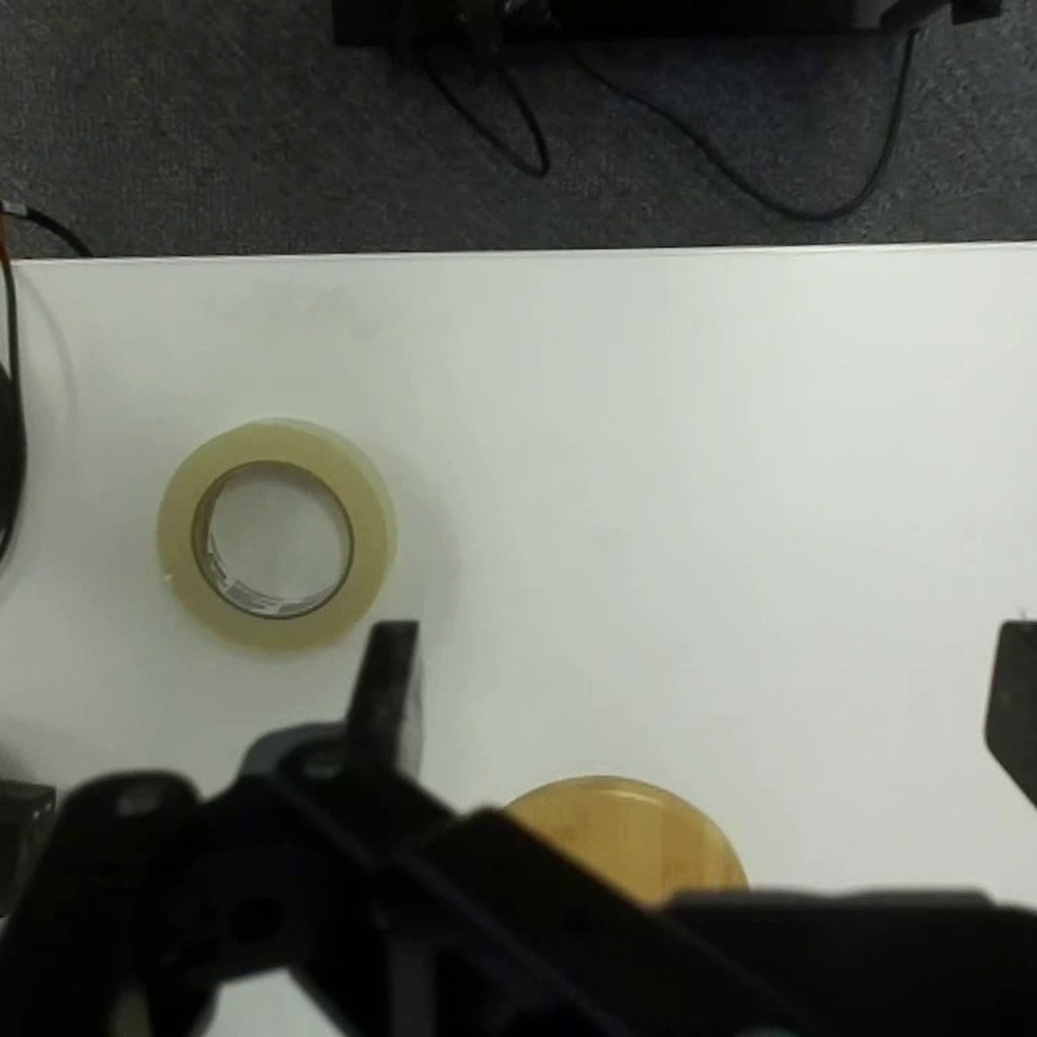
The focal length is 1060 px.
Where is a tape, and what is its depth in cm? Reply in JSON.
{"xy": [265, 621], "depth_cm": 52.7}
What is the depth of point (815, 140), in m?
1.17
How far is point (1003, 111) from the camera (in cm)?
115.2
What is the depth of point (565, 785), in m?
0.56
